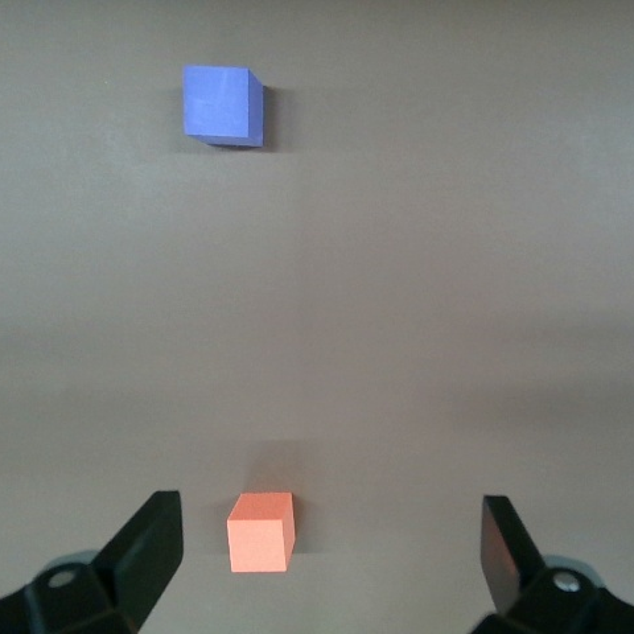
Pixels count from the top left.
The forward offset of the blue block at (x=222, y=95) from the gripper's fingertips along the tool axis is 32.8 cm.
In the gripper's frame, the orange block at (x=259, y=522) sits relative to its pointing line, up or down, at 20.1 cm down.
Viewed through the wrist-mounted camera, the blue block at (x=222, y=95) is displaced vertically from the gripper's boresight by 22.7 cm up.
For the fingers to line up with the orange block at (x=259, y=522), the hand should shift 10.5 cm to the left.
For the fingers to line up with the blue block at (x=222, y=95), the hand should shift 12.1 cm to the left.
